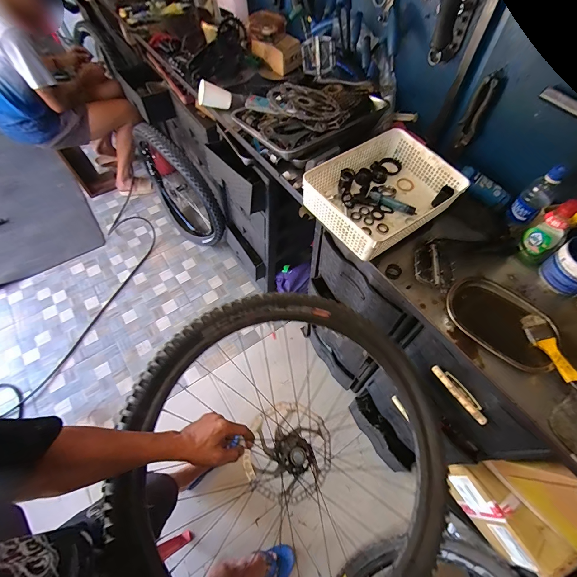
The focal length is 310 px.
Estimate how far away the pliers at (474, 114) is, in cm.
74.0
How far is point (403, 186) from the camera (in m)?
0.695
